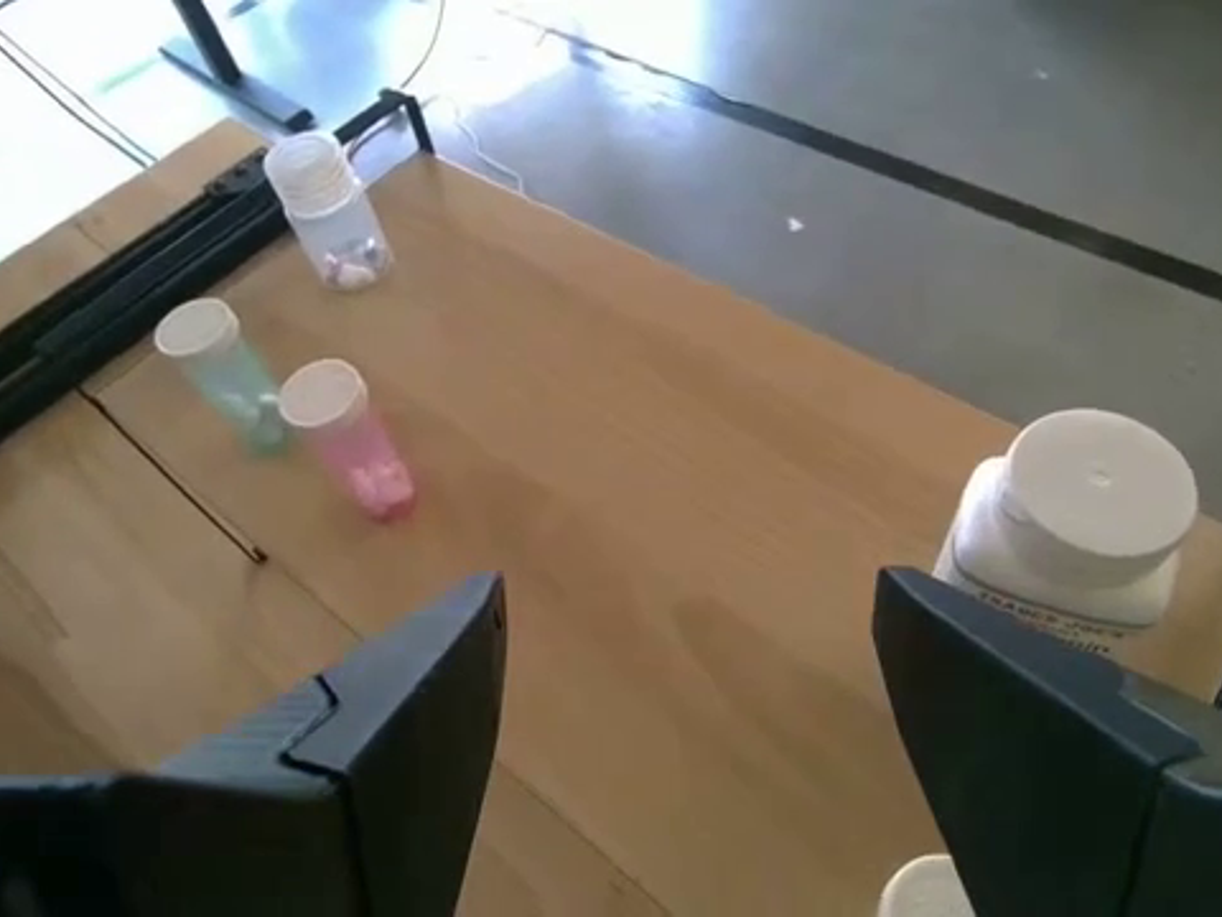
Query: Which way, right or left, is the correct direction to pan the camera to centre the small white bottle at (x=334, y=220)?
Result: left
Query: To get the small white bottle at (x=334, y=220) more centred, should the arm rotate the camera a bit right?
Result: no
